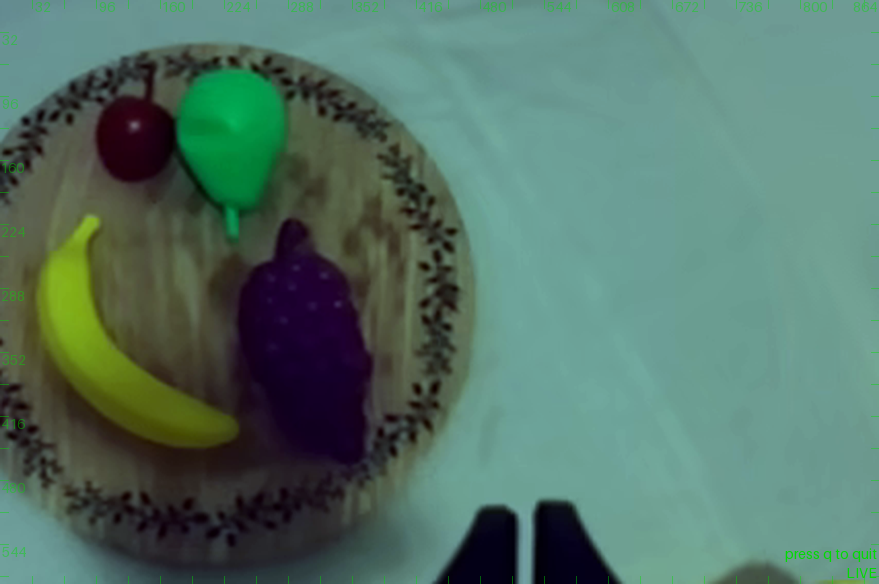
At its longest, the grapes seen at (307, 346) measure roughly 110 mm.
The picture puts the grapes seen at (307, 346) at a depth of 379 mm.
